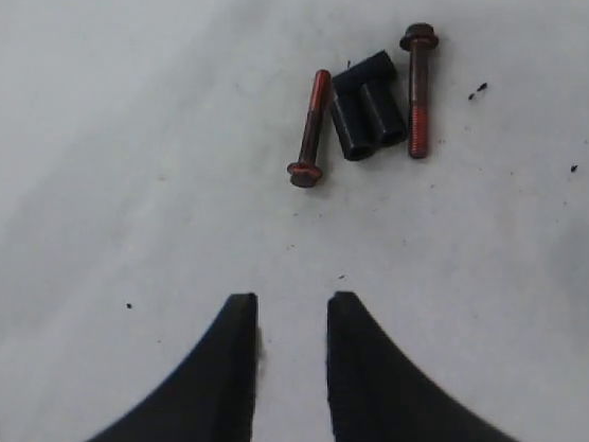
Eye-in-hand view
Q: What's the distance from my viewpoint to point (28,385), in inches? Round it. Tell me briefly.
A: Looks like 15 inches.
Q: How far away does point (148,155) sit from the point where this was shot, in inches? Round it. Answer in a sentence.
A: I'd say 15 inches.
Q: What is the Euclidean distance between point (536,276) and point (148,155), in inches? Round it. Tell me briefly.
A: 11 inches or so.
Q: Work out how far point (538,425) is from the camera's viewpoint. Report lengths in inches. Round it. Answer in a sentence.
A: The camera is 9 inches from point (538,425).
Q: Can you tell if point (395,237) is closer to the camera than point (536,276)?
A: Nope.
